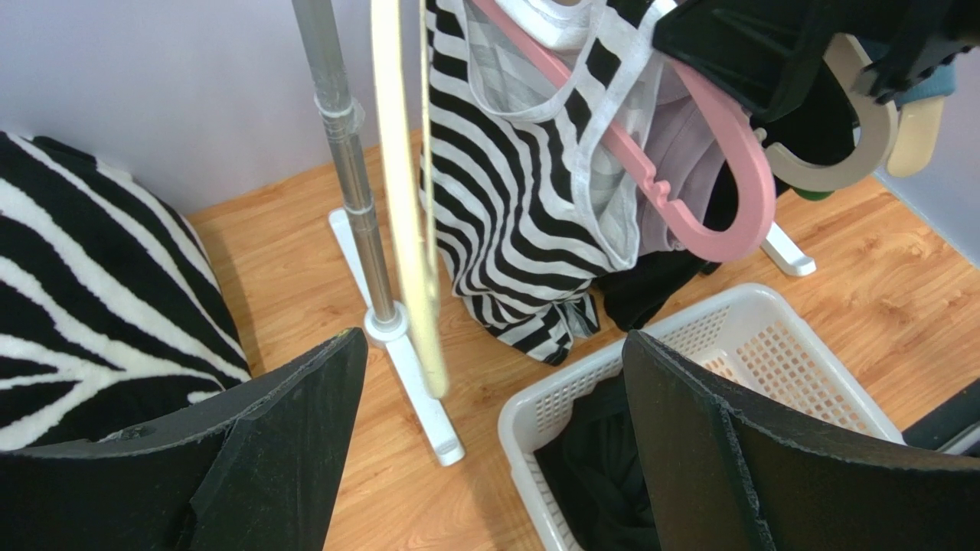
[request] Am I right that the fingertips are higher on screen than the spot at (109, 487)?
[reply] yes
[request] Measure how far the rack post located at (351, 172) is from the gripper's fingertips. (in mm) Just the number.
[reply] 261
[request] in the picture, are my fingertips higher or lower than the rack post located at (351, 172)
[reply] lower
